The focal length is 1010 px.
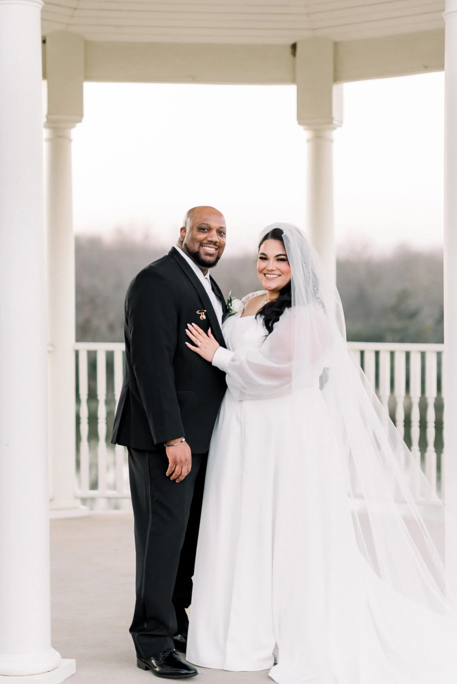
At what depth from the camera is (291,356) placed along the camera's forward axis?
4.00m

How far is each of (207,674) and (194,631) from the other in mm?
199

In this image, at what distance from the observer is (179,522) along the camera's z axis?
3.98m

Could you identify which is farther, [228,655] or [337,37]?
[337,37]

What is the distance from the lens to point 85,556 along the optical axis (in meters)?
6.03

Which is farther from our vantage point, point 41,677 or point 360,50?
point 360,50

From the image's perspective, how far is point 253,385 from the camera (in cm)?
400

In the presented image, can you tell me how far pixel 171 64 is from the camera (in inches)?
285

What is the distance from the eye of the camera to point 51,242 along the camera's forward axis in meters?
7.33

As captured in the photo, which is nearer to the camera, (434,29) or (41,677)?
(41,677)

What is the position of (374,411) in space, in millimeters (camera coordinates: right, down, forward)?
(590, 282, 4070)

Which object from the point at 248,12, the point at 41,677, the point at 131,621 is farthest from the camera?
the point at 248,12

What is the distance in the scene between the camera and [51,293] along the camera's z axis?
7.26m

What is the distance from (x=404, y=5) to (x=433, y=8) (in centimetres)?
19

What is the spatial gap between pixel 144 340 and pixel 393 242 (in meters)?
20.6

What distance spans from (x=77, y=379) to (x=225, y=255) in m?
4.78

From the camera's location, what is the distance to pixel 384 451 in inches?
158

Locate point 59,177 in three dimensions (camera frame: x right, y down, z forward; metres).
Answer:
(-1.20, -1.17, 7.24)

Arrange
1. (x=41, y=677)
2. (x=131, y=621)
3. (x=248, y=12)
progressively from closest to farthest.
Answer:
(x=41, y=677) → (x=131, y=621) → (x=248, y=12)

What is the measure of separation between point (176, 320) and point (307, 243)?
0.61 metres

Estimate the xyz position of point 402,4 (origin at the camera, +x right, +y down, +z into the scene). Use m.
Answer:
(1.12, -2.18, 6.51)

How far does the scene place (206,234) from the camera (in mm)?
4055

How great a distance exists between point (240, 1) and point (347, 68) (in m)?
0.98
